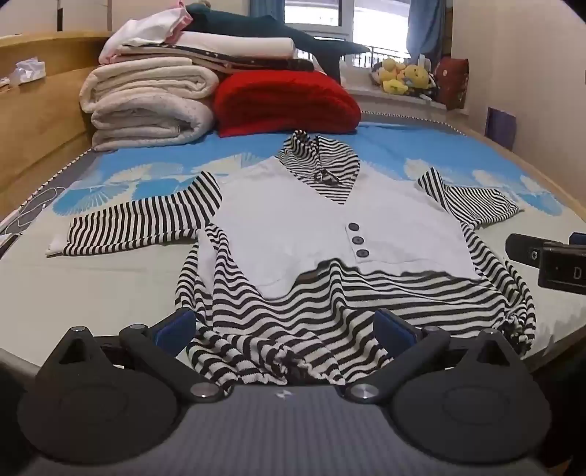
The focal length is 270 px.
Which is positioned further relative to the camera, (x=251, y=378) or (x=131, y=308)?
(x=131, y=308)

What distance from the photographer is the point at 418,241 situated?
449 mm

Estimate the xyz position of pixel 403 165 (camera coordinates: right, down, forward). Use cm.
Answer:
(36.7, -25.0, 77.7)

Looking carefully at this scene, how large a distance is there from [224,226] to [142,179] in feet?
1.283

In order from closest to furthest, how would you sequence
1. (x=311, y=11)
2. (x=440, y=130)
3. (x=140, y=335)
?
(x=140, y=335), (x=440, y=130), (x=311, y=11)

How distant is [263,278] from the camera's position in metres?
0.382

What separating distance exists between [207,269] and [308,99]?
82.9cm

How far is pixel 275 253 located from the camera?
427 millimetres

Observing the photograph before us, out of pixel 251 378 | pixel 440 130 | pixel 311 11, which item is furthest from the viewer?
pixel 311 11

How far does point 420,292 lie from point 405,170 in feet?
1.690

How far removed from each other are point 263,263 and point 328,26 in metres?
2.364

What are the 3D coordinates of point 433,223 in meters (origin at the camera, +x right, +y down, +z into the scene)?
(0.303, -0.043, 0.503)

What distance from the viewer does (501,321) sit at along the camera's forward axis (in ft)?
0.919

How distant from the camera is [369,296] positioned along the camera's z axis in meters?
0.338

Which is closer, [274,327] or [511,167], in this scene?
[274,327]

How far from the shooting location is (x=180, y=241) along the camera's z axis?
455mm

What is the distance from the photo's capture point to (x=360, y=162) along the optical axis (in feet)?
2.263

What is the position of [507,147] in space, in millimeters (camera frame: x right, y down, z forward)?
(1383, -609, 1199)

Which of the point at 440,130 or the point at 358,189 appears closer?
the point at 358,189

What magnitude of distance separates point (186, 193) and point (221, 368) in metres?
0.448

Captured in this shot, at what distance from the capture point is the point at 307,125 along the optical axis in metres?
1.010

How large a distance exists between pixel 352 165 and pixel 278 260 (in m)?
0.394

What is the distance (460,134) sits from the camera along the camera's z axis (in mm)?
1257
